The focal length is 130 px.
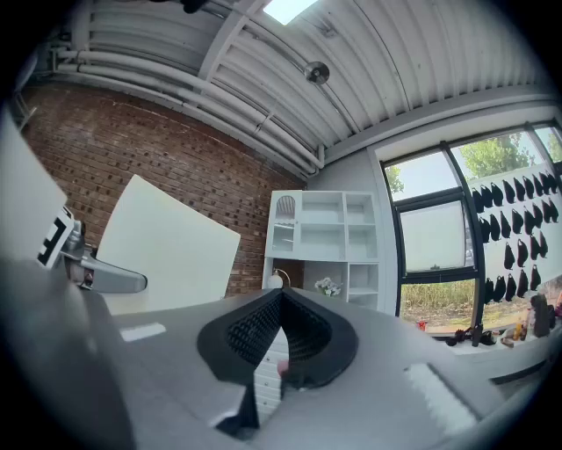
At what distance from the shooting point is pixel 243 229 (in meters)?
1.24

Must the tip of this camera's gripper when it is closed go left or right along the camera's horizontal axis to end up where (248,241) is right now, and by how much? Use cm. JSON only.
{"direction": "left", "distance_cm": 33.1}

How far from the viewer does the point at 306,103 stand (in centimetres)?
116.1

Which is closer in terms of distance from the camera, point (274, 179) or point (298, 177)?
point (274, 179)

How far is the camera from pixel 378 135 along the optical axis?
1.18m

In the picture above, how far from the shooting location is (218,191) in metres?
1.12

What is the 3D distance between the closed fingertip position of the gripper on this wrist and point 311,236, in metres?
1.22

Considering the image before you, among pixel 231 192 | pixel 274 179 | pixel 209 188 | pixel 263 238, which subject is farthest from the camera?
pixel 274 179

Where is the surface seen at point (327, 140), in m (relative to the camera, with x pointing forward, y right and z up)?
(1.600, 0.605, 1.145)

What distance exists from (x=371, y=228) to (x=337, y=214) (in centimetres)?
35.8

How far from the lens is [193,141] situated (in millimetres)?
1000

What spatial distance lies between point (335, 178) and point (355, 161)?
1.122ft

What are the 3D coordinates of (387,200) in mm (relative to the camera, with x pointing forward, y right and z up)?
(1112, 1043, 225)

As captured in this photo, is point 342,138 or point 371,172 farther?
point 342,138

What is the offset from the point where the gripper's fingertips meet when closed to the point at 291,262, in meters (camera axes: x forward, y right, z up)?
(1.462, 0.105, -0.420)

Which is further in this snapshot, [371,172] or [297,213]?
[371,172]

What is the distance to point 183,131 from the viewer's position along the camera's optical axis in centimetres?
93.0

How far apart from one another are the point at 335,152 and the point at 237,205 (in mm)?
1458

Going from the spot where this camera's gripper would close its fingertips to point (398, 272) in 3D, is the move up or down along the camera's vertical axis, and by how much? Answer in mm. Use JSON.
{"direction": "down", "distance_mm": 448}

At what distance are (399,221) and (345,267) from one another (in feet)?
2.90

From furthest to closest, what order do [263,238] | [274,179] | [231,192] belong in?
[274,179], [263,238], [231,192]

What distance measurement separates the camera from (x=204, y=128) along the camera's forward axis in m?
1.08

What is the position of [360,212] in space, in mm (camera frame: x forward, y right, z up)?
(1257, 801, 116)

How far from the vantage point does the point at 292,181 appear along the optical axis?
1.85 meters

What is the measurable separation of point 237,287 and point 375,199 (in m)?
1.62

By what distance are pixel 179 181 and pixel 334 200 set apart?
4.678 ft

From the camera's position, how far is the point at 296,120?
1.39 metres
